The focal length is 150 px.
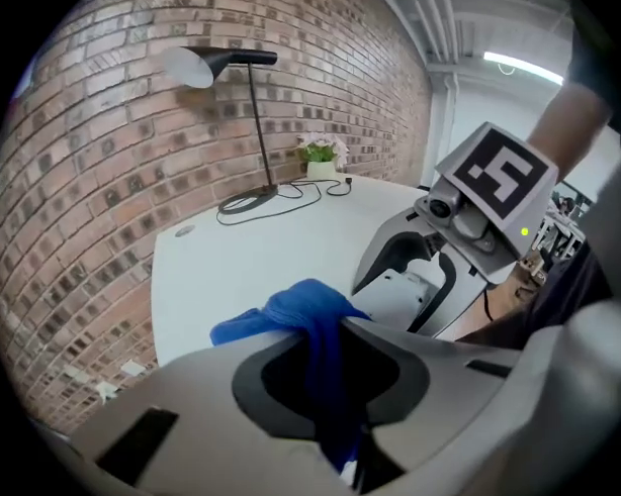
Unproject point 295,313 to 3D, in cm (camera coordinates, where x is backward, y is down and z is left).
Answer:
(-9.7, 4.4, 1.0)

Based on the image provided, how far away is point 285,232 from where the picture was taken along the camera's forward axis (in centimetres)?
29.7

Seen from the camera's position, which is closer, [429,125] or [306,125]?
[306,125]

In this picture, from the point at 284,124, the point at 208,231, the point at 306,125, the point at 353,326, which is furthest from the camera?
the point at 306,125

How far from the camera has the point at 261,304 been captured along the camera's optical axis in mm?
174

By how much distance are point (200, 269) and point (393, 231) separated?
0.29 meters

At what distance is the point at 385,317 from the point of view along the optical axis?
4.46 inches

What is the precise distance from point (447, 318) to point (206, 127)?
2.080 ft

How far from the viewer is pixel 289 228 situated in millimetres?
308

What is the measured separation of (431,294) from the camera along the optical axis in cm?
12.2

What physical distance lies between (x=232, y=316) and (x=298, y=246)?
0.15 meters

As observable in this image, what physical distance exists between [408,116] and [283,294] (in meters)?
2.15

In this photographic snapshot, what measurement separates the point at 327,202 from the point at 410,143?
6.726 feet

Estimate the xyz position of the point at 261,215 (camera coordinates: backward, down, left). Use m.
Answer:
(-0.370, -0.080, 0.123)

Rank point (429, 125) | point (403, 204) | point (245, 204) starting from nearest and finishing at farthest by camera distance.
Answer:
point (403, 204)
point (245, 204)
point (429, 125)

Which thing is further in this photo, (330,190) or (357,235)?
(330,190)

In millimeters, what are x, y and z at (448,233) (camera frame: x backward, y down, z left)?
(-101, -12, -118)

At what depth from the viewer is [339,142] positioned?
526mm

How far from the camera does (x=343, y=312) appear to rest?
101mm

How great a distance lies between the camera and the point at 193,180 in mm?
382

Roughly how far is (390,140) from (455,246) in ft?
5.04

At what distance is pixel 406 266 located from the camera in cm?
18.0
